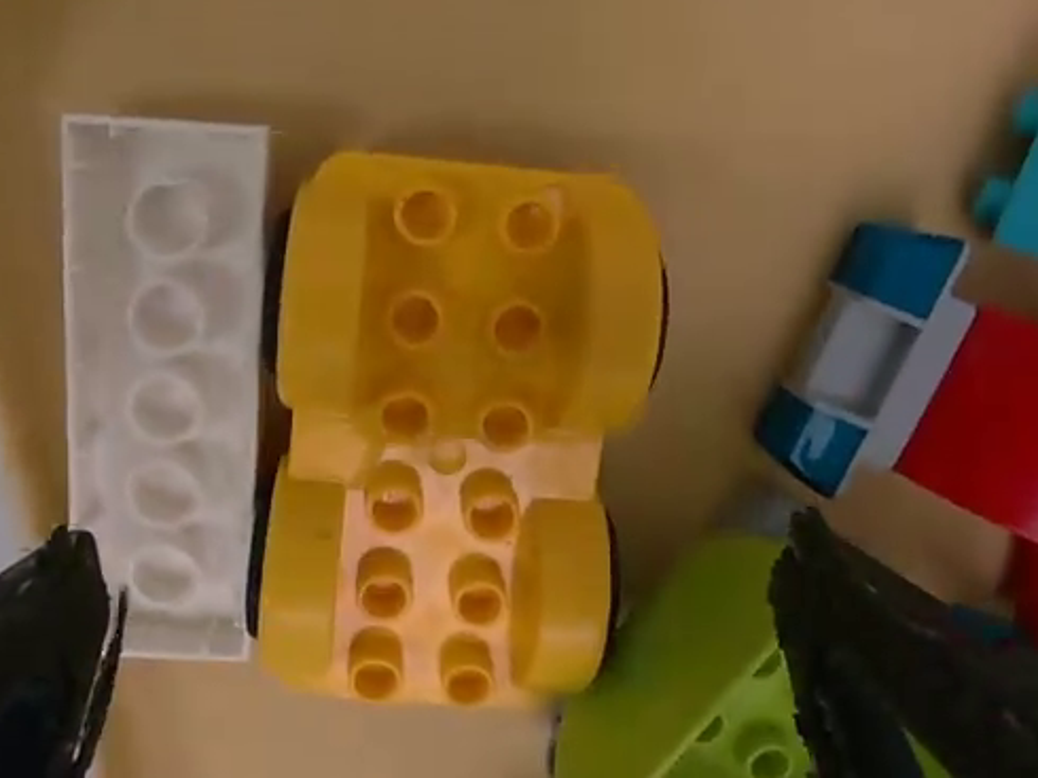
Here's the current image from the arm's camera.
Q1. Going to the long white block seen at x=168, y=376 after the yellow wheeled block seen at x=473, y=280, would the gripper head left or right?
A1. left

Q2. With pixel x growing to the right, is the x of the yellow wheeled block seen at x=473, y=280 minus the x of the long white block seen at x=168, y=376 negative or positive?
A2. positive

